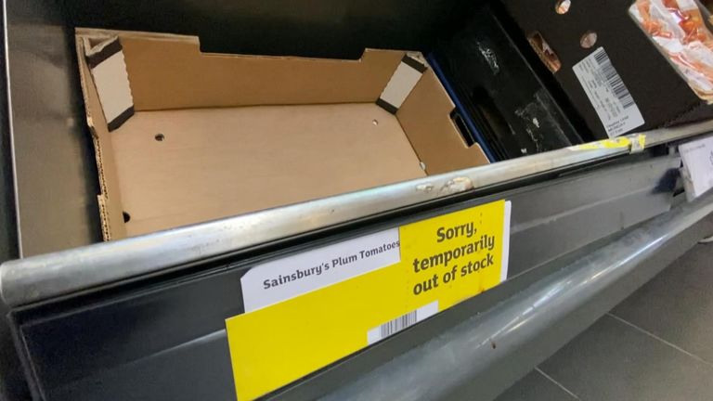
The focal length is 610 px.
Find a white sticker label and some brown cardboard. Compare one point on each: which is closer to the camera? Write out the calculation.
White sticker label: at (318, 269), depth ≈ 37.8 cm
Brown cardboard: at (255, 133), depth ≈ 71.1 cm
Compare the depths: 37.8 < 71.1
Closer: white sticker label
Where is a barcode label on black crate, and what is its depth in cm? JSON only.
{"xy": [608, 94], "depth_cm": 62.9}
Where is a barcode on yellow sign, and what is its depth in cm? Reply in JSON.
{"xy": [401, 322], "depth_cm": 43.6}
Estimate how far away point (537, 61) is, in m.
0.694
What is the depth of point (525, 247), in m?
0.503
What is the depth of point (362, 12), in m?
0.724
